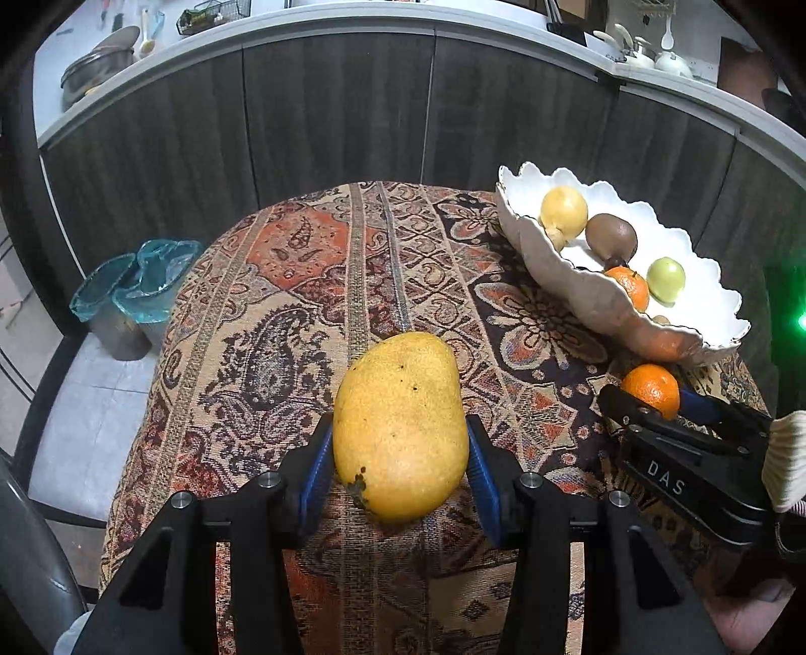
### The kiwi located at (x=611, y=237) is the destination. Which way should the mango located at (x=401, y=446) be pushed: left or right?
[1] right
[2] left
1

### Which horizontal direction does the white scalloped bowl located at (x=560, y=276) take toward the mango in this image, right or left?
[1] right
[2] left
2

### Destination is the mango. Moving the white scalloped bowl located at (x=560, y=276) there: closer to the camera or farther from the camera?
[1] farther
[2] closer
2

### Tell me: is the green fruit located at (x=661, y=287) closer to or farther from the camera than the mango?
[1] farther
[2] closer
1

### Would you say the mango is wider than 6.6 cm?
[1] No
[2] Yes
1

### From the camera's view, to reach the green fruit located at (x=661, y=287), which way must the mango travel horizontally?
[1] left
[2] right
2

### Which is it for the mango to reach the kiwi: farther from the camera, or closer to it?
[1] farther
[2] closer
1

